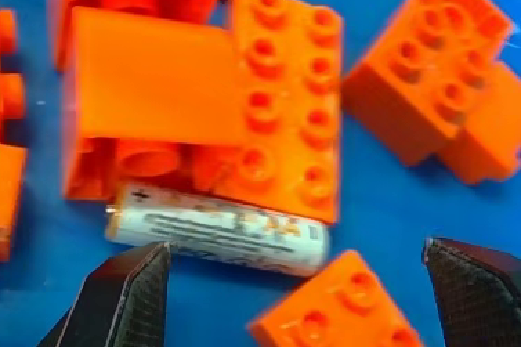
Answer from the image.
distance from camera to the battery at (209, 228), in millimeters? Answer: 119 mm
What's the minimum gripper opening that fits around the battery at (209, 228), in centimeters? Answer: 1.3 cm
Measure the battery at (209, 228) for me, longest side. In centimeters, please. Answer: 5.0 cm
